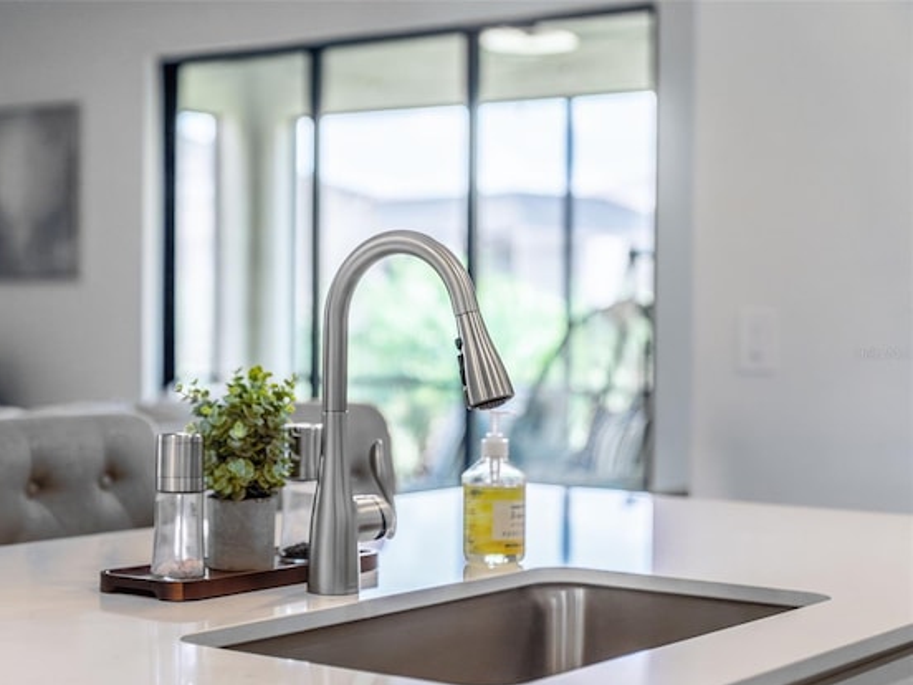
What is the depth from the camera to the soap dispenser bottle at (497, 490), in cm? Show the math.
Edge pixels: (491, 411), (495, 569)
Actual span across the line of sight ~ 17.3 cm
Span in the image = sqrt((495 - 491)**2 + (569 - 411)**2) = 158 px
Focal length ~ 1510 px
Distance = focal length * actual span / span in the image = 1510 * 17.3 / 158 = 165.3 cm
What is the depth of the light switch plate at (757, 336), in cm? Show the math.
Edge pixels: (757, 306), (756, 374)
Actual span across the line of sight ~ 14.5 cm
Span in the image = sqrt((757 - 756)**2 + (374 - 306)**2) = 68 px
Distance = focal length * actual span / span in the image = 1510 * 14.5 / 68 = 322.0 cm
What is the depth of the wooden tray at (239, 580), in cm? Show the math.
Edge pixels: (100, 587), (378, 568)
Actual span across the line of sight ~ 26.9 cm
Span in the image = sqrt((378 - 100)**2 + (587 - 568)**2) = 279 px
Distance = focal length * actual span / span in the image = 1510 * 26.9 / 279 = 145.6 cm
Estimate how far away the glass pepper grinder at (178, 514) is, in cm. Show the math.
Edge pixels: (178, 432), (178, 579)
Actual span across the line of sight ~ 14.0 cm
Span in the image = 579 - 432 = 147 px
Distance = focal length * actual span / span in the image = 1510 * 14.0 / 147 = 143.8 cm
